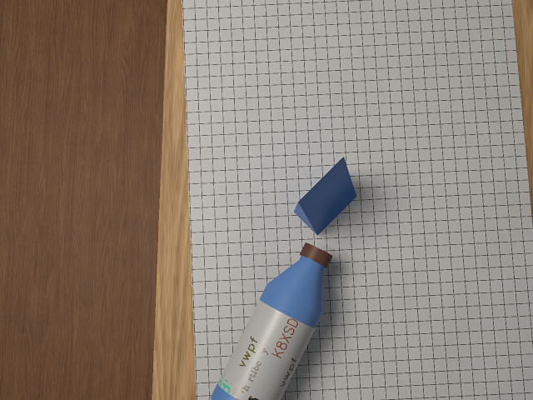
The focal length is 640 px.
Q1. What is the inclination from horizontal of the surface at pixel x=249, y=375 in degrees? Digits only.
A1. 15

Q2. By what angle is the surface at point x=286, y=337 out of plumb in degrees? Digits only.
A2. 76

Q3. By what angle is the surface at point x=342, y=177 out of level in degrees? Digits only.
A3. 70

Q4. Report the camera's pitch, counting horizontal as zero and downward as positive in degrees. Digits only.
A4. 84

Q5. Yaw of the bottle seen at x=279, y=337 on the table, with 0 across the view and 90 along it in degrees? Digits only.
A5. 63

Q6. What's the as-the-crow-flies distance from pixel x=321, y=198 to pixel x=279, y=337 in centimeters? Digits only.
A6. 13

